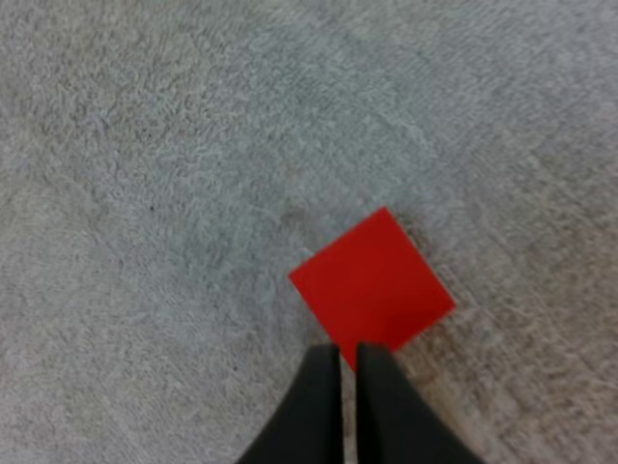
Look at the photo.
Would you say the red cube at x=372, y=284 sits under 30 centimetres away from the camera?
Yes.

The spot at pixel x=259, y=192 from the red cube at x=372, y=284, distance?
I get 6.4 centimetres.

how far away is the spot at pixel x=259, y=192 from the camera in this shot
Depth: 20.9 centimetres.

